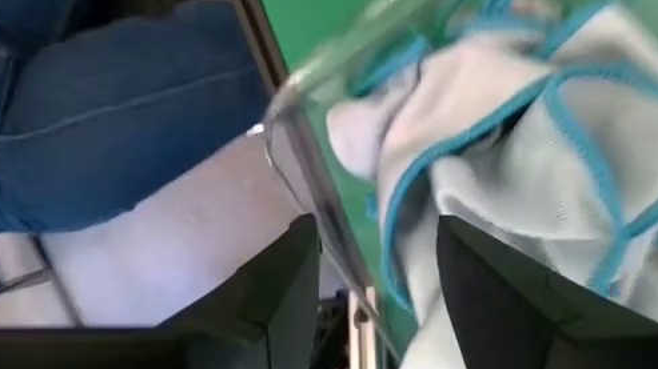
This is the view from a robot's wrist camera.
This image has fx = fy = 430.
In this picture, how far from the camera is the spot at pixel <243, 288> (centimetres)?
6.7 centimeters, roughly.
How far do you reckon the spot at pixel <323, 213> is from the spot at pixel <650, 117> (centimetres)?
Just about 20.4 centimeters.
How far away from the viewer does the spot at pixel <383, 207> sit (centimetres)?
It's 16.8 centimeters away.
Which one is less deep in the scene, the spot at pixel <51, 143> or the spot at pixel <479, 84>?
The closer one is the spot at pixel <479, 84>.
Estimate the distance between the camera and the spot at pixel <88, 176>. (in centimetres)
46.9 centimeters.
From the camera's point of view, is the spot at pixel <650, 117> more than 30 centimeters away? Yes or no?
No.
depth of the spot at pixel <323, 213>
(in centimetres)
It's 30.8 centimeters away.
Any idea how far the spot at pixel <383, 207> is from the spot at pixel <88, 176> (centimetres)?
It's about 41.1 centimeters.
